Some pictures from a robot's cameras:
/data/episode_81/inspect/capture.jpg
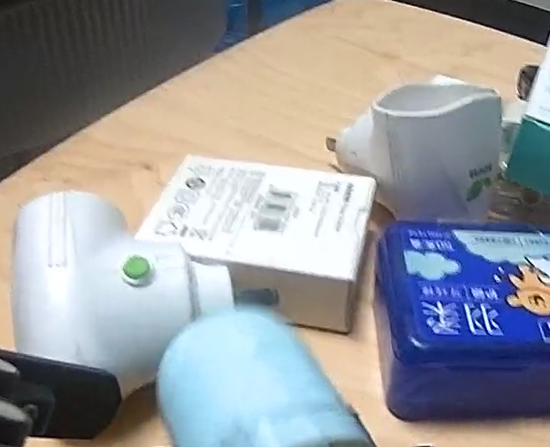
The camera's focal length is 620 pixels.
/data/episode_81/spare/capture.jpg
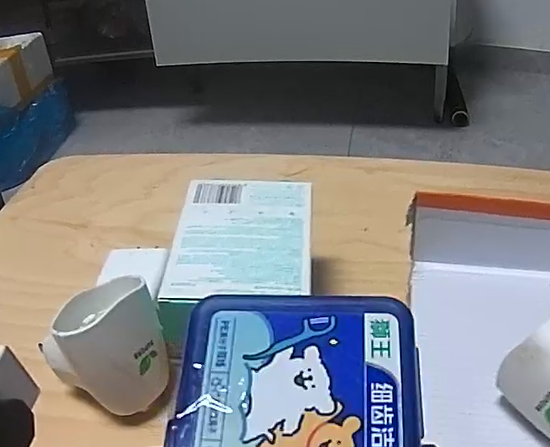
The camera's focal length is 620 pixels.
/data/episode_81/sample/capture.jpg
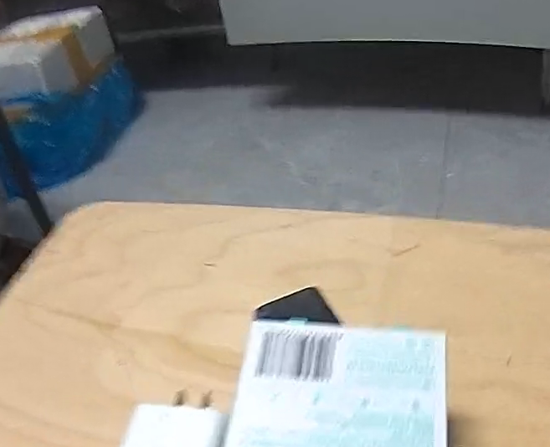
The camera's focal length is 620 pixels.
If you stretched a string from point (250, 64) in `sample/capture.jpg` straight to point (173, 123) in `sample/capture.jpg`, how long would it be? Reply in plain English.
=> I get 30 centimeters.
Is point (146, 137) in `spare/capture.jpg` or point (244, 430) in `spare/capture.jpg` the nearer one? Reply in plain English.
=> The nearer one is point (244, 430) in `spare/capture.jpg`.
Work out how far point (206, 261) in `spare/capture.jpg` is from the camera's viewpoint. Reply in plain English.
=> Its depth is about 30 centimeters.
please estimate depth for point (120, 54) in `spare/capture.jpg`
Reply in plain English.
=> Looks like 139 centimeters.
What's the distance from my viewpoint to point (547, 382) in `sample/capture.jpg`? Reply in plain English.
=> Roughly 24 centimeters from the viewpoint.
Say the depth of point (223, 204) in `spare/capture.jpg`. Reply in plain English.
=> Somewhere near 33 centimeters.
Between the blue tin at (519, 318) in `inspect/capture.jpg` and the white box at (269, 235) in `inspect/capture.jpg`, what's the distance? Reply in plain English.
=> About 8 centimeters.
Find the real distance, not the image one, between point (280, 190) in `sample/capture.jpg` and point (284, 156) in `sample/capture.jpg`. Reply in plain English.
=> About 11 centimeters apart.
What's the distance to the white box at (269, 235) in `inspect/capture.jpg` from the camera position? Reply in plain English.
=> It's roughly 20 centimeters from the lens.
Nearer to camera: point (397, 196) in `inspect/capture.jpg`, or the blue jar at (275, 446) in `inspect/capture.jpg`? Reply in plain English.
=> The blue jar at (275, 446) in `inspect/capture.jpg`.
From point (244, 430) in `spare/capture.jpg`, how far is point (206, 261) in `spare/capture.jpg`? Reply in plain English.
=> 18 centimeters
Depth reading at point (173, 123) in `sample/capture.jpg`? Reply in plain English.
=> It's about 131 centimeters away.
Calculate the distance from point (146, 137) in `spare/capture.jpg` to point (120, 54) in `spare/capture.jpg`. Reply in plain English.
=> It comes to 21 centimeters.
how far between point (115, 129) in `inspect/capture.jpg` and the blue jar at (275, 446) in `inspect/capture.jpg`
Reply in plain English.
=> Roughly 24 centimeters.
